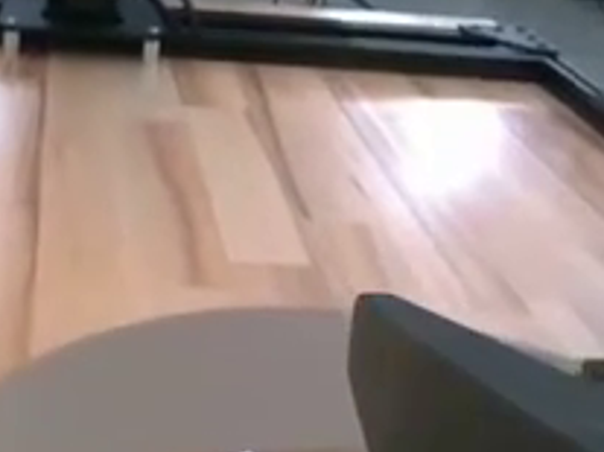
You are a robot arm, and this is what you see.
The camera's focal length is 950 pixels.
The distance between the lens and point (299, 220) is 52.4 centimetres.
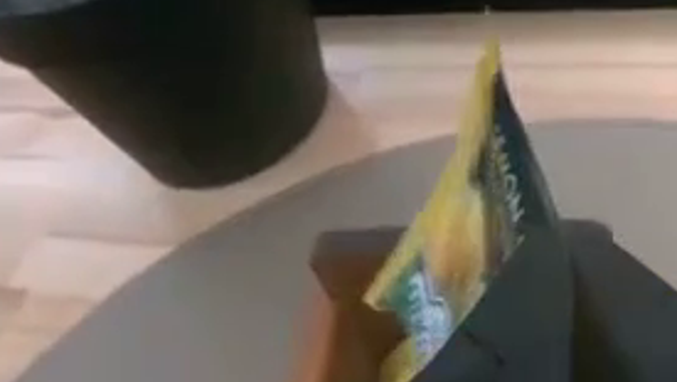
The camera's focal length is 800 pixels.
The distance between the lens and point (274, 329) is 26.7 centimetres.
